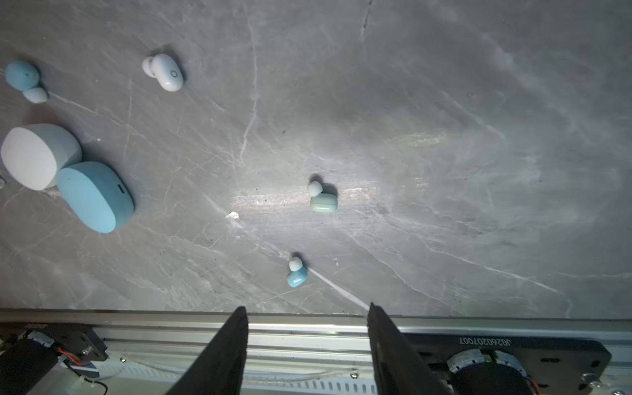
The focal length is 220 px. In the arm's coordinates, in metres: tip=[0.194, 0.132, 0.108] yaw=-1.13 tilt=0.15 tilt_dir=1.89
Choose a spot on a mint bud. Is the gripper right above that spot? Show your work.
Mint bud: pixel (323, 200)
Going straight down, the gripper lands at: (327, 212)
Error right in the image: about -0.005 m
Error up in the image: about 0.009 m
Image right, in the arm's axes = (cos(yaw), sin(yaw)) = (cos(-1.13), sin(-1.13)) = (0.427, -0.904)
Image up, in the arm's axes = (-sin(yaw), cos(yaw)) = (0.904, 0.427)
Move = error right * image right + error up * image up = -0.005 * (0.427, -0.904) + 0.009 * (0.904, 0.427) = (0.006, 0.008) m
New position = tip + move = (0.194, 0.132) + (0.006, 0.008) = (0.200, 0.140) m
Length of the move = sqrt(0.006^2 + 0.008^2) = 0.010 m
Lined up (within 0.02 m)? 0.010 < 0.02, so yes
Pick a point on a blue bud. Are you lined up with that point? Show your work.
Blue bud: pixel (296, 275)
Going straight down, the gripper lands at: (327, 212)
Error right in the image: about -0.027 m
Error up in the image: about -0.067 m
Image right, in the arm's axes = (cos(yaw), sin(yaw)) = (cos(-1.13), sin(-1.13)) = (0.427, -0.904)
Image up, in the arm's axes = (-sin(yaw), cos(yaw)) = (0.904, 0.427)
Move = error right * image right + error up * image up = -0.027 * (0.427, -0.904) + (-0.067) * (0.904, 0.427) = (-0.072, -0.004) m
New position = tip + move = (0.194, 0.132) + (-0.072, -0.004) = (0.122, 0.128) m
Length of the move = sqrt((-0.072)^2 + (-0.004)^2) = 0.072 m
Lined up (within 0.02 m)? 0.072 >= 0.02, so no
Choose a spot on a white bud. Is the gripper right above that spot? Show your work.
White bud: pixel (165, 73)
Going straight down, the gripper lands at: (327, 212)
Error right in the image: about -0.110 m
Error up in the image: about 0.090 m
Image right, in the arm's axes = (cos(yaw), sin(yaw)) = (cos(-1.13), sin(-1.13)) = (0.427, -0.904)
Image up, in the arm's axes = (-sin(yaw), cos(yaw)) = (0.904, 0.427)
Move = error right * image right + error up * image up = -0.110 * (0.427, -0.904) + 0.090 * (0.904, 0.427) = (0.034, 0.138) m
New position = tip + move = (0.194, 0.132) + (0.034, 0.138) = (0.228, 0.270) m
Length of the move = sqrt(0.034^2 + 0.138^2) = 0.142 m
Lined up (within 0.02 m)? 0.142 >= 0.02, so no
